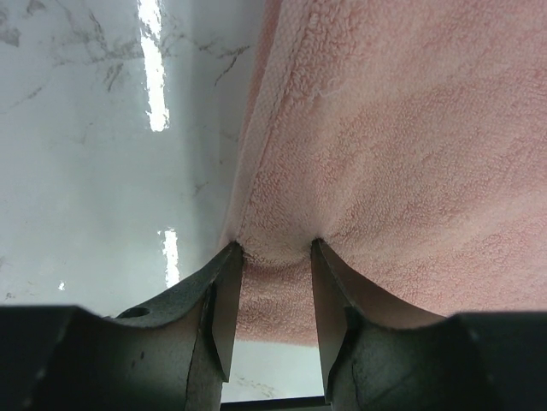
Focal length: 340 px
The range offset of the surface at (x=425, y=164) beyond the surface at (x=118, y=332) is 8.6 cm.
